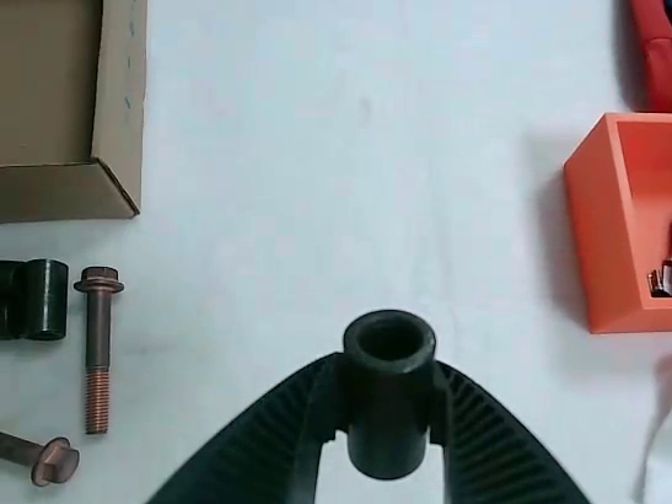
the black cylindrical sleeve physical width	21 mm
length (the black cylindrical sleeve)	43 mm
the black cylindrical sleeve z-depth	127 mm
